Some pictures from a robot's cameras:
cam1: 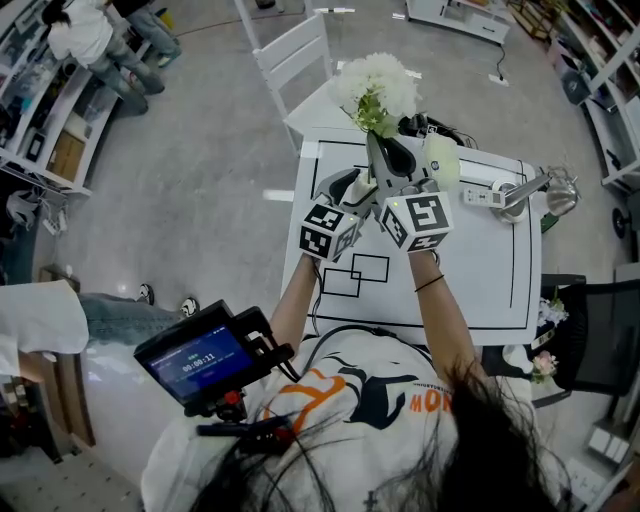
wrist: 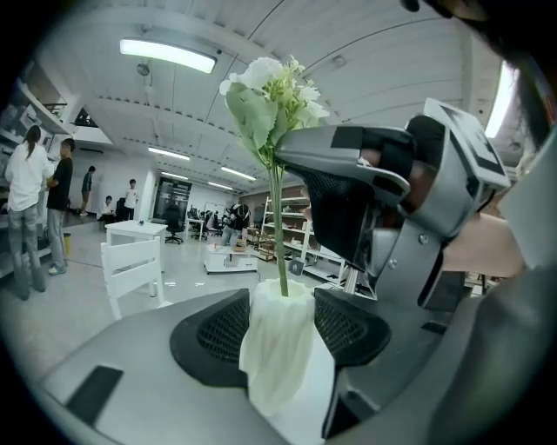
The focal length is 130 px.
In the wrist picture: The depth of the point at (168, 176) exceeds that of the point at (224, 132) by 6.6 feet.
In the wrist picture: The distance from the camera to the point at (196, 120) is 6.7 feet.
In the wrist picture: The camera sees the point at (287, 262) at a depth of 10.3 feet.
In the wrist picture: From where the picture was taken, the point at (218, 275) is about 6.9 feet away.
